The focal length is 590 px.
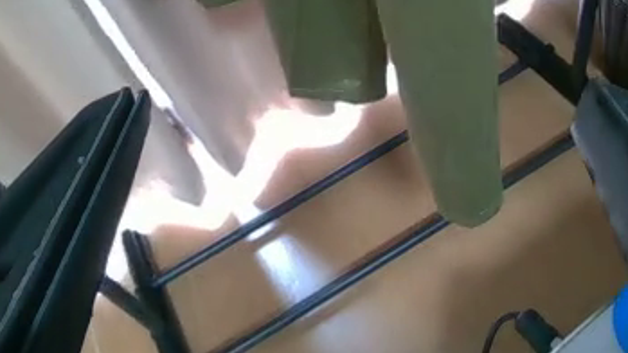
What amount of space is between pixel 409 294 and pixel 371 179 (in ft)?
0.633

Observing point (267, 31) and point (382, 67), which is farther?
point (267, 31)

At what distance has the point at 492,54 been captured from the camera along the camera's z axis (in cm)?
38.5

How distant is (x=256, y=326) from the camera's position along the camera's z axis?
84.2 centimetres

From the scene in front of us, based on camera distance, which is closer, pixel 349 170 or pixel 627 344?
pixel 627 344

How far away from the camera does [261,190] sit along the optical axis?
0.953 metres

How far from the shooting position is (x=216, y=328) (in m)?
0.855

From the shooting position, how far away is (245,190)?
3.137 ft

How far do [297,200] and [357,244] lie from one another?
120 mm

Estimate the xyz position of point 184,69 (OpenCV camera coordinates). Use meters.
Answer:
(-0.170, -0.139, 0.753)

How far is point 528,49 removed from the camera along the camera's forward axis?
961 millimetres

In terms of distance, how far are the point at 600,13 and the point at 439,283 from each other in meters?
0.469

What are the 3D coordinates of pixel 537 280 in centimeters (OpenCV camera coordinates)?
(29.7, 13.8, 79.4)

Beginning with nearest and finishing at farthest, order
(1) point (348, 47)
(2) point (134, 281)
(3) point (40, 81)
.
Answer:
(1) point (348, 47) < (3) point (40, 81) < (2) point (134, 281)

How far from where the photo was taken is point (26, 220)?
0.348 ft

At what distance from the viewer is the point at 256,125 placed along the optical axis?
3.121 ft

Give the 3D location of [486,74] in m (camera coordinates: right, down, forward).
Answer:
(0.117, -0.069, 0.396)

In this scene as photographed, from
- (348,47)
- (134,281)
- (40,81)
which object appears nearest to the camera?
(348,47)

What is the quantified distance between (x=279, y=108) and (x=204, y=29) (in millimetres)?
230

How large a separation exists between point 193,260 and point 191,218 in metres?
0.076

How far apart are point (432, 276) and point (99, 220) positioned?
0.746 metres

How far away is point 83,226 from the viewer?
0.112 m
